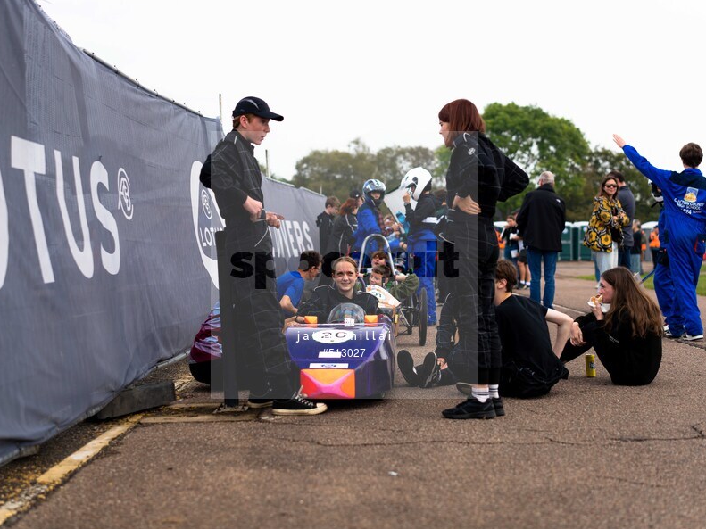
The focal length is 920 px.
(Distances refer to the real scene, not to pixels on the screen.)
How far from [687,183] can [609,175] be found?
2.45 metres

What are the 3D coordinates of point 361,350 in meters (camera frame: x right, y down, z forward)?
(0.05, 0.58, 6.28)

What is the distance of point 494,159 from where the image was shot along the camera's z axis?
5888 millimetres

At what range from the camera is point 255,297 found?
5.95 m

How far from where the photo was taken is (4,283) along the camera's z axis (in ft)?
14.2

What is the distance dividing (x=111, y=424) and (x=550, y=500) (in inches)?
113

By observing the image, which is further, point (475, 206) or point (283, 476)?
point (475, 206)

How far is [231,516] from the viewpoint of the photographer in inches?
141

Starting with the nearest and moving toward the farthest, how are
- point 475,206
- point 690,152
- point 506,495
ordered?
point 506,495
point 475,206
point 690,152

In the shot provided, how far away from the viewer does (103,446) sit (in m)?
4.86

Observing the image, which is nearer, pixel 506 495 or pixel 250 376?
pixel 506 495

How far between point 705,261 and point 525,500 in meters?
43.8

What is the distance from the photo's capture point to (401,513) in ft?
11.9

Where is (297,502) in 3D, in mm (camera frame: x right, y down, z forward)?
(-226, 972, 3753)

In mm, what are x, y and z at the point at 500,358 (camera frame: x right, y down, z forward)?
(932, 593, 5833)

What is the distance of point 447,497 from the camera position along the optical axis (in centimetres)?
384

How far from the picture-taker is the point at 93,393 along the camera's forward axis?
5388 mm

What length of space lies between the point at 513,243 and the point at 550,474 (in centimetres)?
1876

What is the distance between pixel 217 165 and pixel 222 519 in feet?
9.32

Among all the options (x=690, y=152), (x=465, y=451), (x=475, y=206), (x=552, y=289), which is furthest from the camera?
(x=552, y=289)

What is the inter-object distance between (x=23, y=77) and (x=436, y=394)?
11.5 feet

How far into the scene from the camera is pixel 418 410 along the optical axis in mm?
5918

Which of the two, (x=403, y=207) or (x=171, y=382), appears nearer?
(x=171, y=382)
